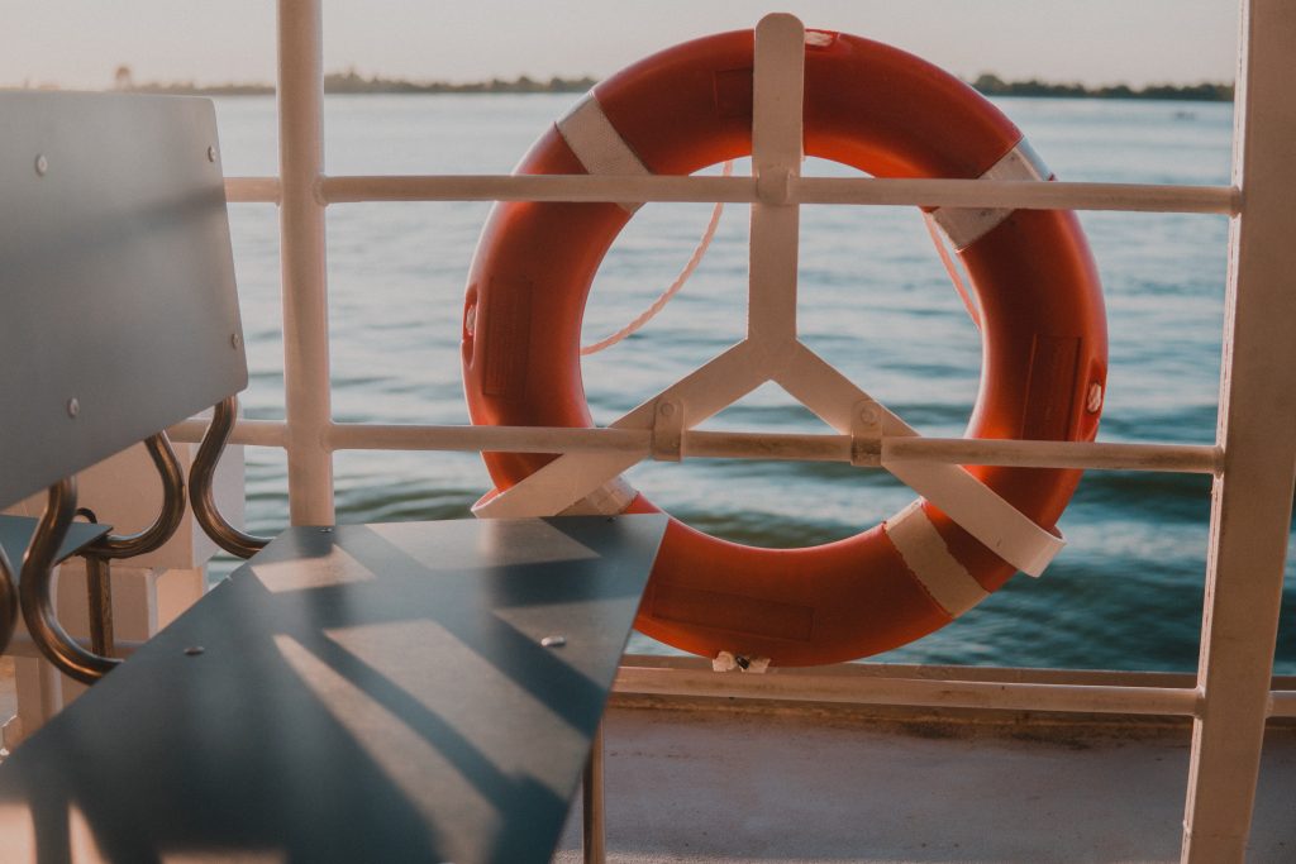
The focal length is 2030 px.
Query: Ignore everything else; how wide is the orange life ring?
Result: 2.4 feet
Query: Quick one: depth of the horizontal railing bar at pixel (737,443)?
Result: 7.3 feet
